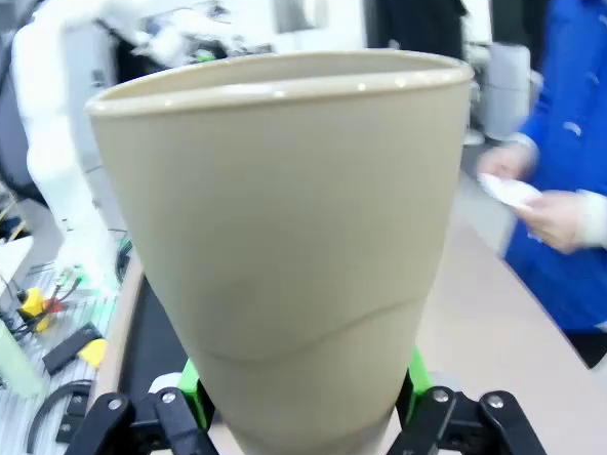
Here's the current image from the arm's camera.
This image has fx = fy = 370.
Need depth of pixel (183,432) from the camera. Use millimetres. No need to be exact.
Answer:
81
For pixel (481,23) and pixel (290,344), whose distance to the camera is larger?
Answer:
pixel (481,23)
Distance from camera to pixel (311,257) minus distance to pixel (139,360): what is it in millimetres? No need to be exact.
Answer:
-377
